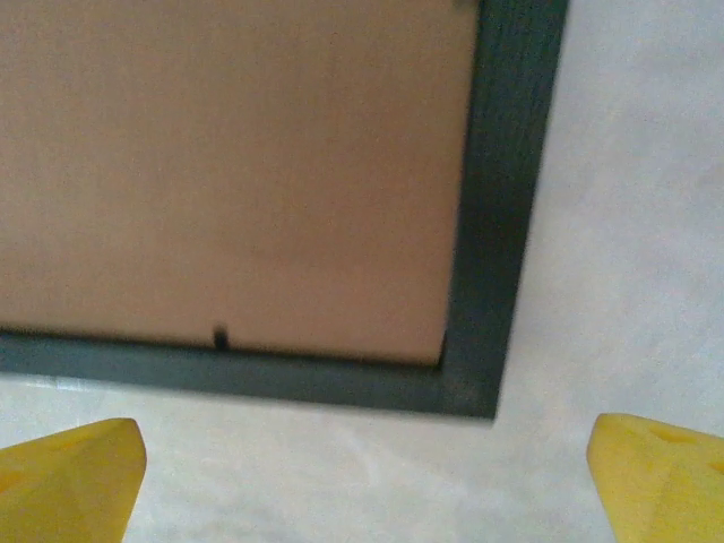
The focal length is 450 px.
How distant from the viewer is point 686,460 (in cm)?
6.9

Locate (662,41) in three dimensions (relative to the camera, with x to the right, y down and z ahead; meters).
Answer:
(0.081, -0.061, 0.117)

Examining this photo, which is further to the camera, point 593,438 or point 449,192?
point 449,192

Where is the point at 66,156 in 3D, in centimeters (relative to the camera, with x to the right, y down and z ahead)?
(-9.4, -3.8, 14.3)

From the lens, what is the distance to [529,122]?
0.115m

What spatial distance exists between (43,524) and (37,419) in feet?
0.552

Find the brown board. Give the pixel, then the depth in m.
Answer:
(226, 170), 0.139 m

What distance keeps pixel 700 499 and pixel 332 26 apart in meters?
0.128

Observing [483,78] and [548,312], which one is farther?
[548,312]

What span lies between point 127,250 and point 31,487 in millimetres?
100

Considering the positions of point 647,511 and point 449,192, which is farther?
point 449,192

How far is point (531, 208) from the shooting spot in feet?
0.404

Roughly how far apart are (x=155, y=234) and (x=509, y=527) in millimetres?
189

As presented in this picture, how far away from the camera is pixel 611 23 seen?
116 millimetres

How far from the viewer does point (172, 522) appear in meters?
0.219

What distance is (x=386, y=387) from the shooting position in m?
0.148

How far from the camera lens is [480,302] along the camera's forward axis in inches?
5.29

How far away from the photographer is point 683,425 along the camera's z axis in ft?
0.533
